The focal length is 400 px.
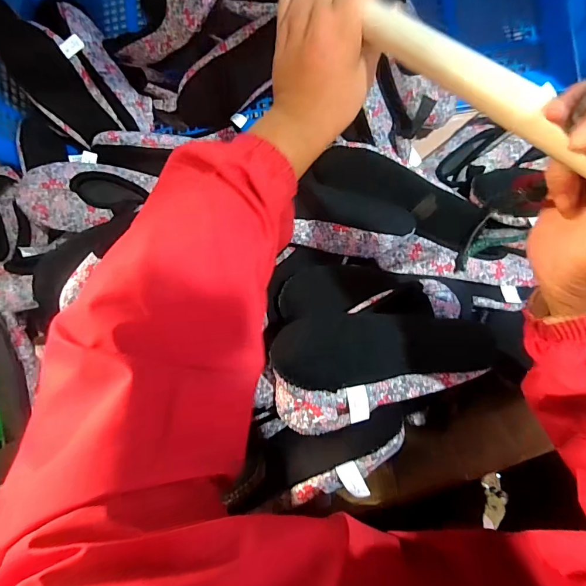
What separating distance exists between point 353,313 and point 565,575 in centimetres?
28.6

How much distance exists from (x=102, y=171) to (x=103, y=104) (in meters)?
0.19

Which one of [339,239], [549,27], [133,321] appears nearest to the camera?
[133,321]

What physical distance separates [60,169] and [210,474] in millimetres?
525

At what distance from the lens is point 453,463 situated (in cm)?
46.1

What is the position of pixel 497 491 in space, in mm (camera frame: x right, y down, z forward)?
(330, 320, 638)

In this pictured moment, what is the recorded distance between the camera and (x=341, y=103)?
1.017 ft

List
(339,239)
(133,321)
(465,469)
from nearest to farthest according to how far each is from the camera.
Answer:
(133,321) → (465,469) → (339,239)

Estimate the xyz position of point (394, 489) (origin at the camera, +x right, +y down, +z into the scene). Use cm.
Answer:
(12.0, 23.2, 46.7)

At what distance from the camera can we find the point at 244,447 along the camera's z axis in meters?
0.28

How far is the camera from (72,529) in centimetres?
17.3

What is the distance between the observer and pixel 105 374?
0.22 metres

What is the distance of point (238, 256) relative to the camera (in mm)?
285

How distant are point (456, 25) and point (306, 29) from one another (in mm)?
575

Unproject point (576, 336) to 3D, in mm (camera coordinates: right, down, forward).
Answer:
(176, 27, 245)

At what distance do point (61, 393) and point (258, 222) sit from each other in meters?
0.17

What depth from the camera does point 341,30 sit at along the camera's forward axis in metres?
0.28

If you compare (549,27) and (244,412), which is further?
(549,27)

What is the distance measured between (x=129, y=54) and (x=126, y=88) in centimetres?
8.3

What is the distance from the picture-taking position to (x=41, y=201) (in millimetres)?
570

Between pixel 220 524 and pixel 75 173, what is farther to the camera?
pixel 75 173

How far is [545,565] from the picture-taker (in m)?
0.28

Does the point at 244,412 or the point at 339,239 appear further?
the point at 339,239
